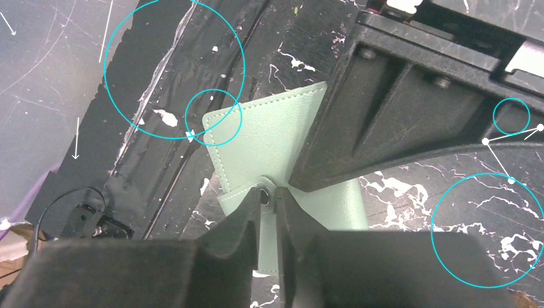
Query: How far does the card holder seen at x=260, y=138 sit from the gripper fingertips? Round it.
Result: 1 inch
